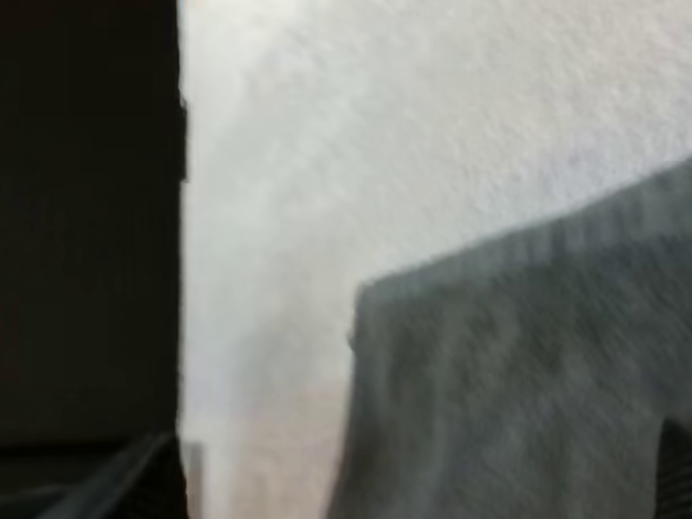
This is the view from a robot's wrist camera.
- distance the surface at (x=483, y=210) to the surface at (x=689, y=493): 22.6 centimetres
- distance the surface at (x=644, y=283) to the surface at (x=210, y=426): 43.9 centimetres
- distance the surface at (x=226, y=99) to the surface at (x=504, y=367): 40.5 centimetres
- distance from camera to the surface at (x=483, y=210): 32.0 centimetres
